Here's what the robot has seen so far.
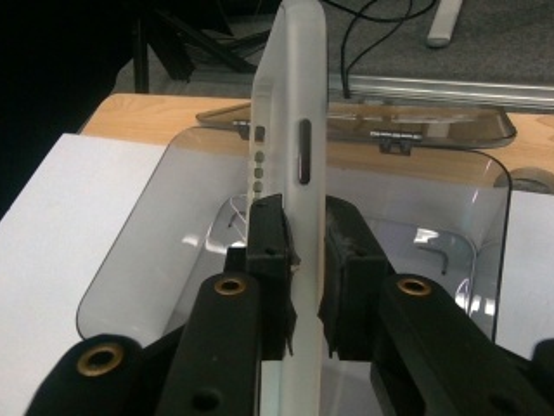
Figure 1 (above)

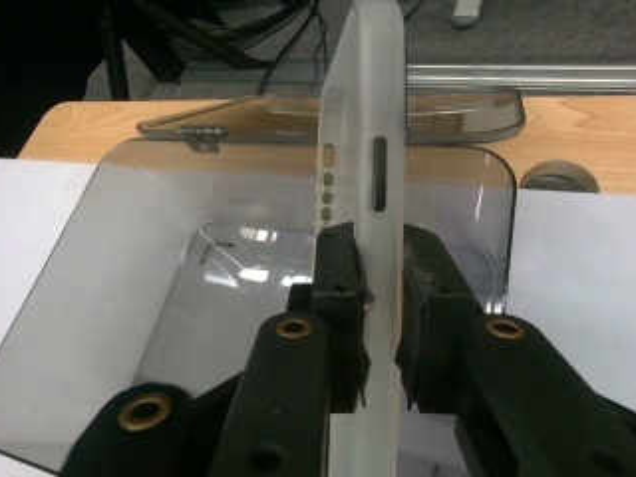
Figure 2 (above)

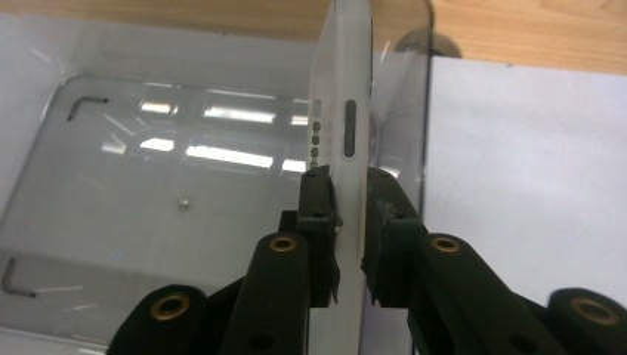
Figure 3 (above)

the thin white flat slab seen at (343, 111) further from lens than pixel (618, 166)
no
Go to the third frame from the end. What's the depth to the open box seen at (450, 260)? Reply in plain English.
The range from the camera to the open box seen at (450, 260) is 28.4cm.
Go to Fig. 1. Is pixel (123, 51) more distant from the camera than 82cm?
yes
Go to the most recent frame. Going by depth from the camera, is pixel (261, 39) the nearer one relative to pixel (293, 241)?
no
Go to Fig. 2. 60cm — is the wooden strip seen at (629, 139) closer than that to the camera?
yes
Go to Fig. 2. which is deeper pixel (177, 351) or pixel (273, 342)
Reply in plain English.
Between pixel (177, 351) and pixel (273, 342), the more distant from the lens is pixel (177, 351).
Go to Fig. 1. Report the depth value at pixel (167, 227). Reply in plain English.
From where the picture was taken, pixel (167, 227) is about 29.9cm away.
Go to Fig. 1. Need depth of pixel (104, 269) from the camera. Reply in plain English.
Looking through the camera, pixel (104, 269) is about 24.5cm away.
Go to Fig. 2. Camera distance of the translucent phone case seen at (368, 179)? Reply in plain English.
Along the camera's viewing axis, the translucent phone case seen at (368, 179) is 8.8cm out.
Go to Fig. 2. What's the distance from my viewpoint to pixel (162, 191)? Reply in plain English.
The depth of pixel (162, 191) is 30.1cm.
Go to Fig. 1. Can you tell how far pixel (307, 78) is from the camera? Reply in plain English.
The z-distance from the camera to pixel (307, 78) is 8.6cm.
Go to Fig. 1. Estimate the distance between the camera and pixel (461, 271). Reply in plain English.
The camera depth at pixel (461, 271) is 27.8cm.
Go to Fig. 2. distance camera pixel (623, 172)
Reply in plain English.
The distance from the camera to pixel (623, 172) is 28.1cm.
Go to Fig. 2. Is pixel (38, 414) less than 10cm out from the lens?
no
